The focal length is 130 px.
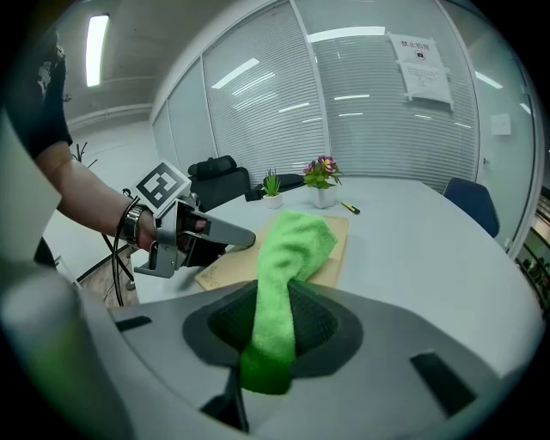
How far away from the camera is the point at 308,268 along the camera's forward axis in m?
0.114

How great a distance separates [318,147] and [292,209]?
0.612m

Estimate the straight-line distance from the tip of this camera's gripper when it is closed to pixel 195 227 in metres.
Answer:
0.120

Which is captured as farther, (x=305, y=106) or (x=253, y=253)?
(x=305, y=106)

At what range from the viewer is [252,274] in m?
0.142

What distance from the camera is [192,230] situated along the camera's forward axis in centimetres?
15.9

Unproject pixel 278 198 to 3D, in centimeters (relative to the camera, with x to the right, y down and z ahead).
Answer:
(1.6, -6.7, 44.0)

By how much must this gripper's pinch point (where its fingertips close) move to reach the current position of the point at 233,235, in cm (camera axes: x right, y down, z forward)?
(-5.0, -3.0, 7.0)

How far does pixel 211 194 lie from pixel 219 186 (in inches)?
3.94

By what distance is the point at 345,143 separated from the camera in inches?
27.03

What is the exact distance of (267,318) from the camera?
0.293 feet

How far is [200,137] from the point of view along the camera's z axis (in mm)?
1254

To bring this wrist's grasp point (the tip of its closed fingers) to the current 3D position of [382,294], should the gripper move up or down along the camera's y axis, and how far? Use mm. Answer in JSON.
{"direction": "down", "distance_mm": 42}

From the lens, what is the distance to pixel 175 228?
136 millimetres

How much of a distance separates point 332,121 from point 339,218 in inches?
30.84

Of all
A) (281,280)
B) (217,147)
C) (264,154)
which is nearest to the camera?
(281,280)

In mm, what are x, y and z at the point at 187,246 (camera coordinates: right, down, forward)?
(-145, 47, 192)

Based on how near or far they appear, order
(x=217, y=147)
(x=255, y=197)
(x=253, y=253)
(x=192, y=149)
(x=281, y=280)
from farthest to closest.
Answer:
(x=192, y=149) → (x=217, y=147) → (x=255, y=197) → (x=253, y=253) → (x=281, y=280)

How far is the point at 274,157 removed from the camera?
0.962 m

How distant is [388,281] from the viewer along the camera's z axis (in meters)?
0.133

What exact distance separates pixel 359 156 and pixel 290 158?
47.0 cm

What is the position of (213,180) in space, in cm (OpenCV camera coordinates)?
(-53.3, -33.6, 105.2)

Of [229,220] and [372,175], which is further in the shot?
[372,175]

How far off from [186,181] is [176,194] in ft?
0.074

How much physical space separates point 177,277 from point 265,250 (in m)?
0.232

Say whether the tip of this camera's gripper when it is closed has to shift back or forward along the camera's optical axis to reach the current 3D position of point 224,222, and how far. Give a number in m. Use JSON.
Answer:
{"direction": "forward", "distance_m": 0.063}
